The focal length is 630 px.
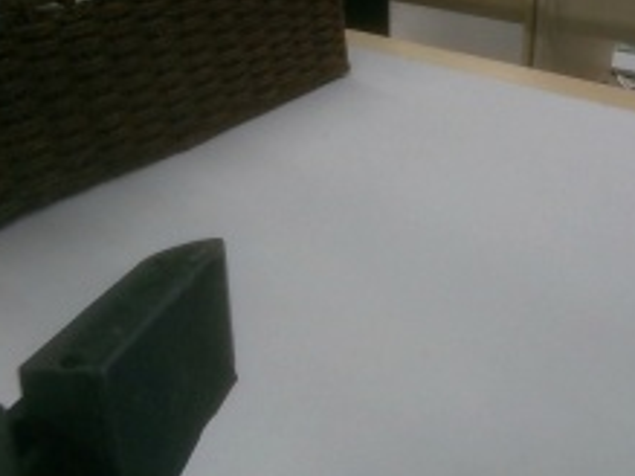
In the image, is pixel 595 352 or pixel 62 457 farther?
pixel 595 352

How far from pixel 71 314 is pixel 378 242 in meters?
0.156

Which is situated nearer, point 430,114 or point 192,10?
point 192,10

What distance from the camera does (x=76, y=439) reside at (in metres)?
0.070

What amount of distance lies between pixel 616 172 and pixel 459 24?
124.1 centimetres

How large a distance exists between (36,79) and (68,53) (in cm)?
2.4

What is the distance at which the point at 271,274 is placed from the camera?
333mm

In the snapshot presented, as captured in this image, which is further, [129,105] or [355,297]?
[129,105]

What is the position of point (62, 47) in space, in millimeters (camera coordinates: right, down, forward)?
(-147, -111, 392)

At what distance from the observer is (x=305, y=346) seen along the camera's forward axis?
0.285 meters

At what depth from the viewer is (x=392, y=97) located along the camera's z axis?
51.4cm

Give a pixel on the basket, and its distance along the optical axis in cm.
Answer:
(94, 85), 41.1 cm

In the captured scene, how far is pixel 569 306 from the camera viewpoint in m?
0.283

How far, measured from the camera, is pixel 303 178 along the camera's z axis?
1.361 feet

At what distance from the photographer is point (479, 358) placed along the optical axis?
0.264 meters

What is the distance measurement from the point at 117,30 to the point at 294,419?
11.00 inches

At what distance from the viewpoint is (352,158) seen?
431 millimetres

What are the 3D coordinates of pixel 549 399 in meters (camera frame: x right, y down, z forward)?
(0.092, 0.064, 0.240)
